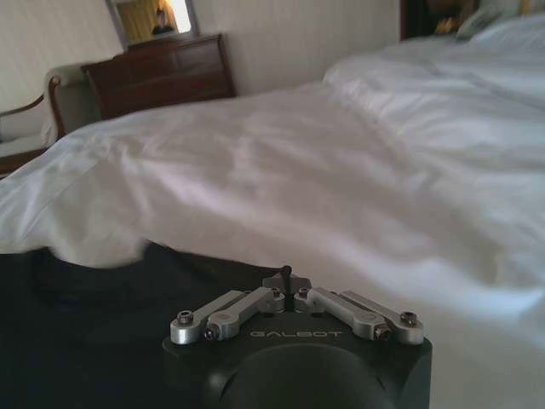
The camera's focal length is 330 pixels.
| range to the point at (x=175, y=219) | 51.2 centimetres |
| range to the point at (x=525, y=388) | 21.0 centimetres |
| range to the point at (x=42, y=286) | 38.0 centimetres |
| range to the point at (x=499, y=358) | 23.3 centimetres |
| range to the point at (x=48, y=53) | 297.4 centimetres |
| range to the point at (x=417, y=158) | 52.9 centimetres |
